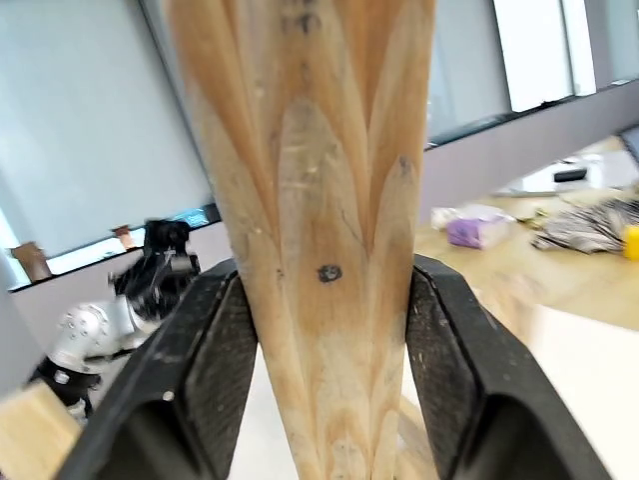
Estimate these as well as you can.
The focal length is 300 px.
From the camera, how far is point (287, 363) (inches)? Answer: 3 in
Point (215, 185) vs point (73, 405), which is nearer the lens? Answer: point (215, 185)
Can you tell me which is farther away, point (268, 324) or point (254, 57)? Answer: point (268, 324)
